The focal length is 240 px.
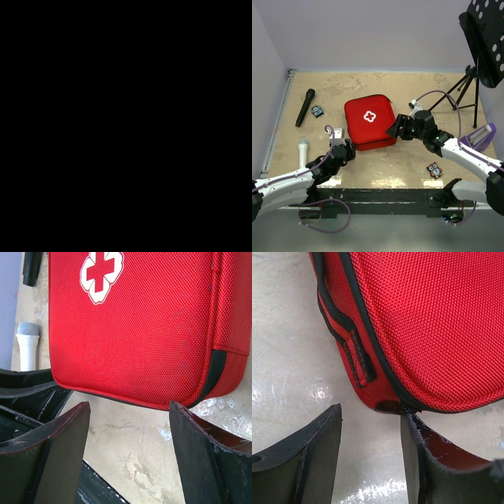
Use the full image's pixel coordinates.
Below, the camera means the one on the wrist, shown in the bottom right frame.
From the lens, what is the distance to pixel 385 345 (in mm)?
115

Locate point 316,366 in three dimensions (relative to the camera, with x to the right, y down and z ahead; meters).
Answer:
(-0.051, -0.009, 0.199)

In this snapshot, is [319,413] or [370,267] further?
[319,413]

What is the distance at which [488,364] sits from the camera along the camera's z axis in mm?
123

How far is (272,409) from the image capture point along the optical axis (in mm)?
183

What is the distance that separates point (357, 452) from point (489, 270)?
15.8cm

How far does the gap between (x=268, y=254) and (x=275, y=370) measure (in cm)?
10.5

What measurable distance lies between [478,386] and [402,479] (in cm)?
11.7

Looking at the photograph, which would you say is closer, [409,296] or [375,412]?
[409,296]

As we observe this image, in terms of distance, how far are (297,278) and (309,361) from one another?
0.077m

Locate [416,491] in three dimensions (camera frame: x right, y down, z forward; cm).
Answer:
(1.4, 4.2, 8.9)

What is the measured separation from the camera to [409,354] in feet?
0.377

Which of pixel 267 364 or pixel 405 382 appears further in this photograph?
pixel 267 364

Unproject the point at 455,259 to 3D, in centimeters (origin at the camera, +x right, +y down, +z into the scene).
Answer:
(4.3, -6.5, 12.9)

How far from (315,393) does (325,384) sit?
10 mm

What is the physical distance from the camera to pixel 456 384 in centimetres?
11.7

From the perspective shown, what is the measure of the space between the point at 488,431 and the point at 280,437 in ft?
0.618

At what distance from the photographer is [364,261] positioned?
0.384ft

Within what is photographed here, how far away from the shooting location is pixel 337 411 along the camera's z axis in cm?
13.7

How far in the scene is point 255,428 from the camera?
6.97 inches

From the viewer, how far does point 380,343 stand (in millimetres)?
116
